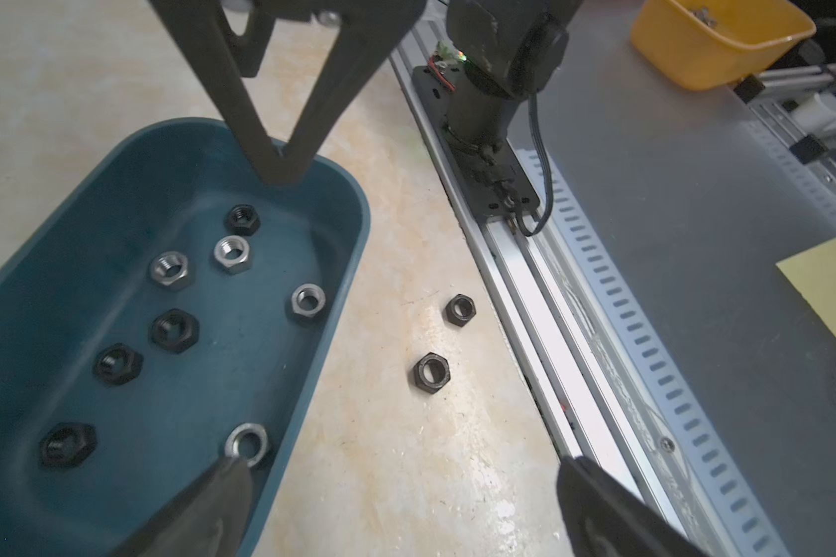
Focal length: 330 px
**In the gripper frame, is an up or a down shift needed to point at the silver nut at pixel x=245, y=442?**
Down.

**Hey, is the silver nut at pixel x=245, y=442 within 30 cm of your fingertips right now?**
Yes.

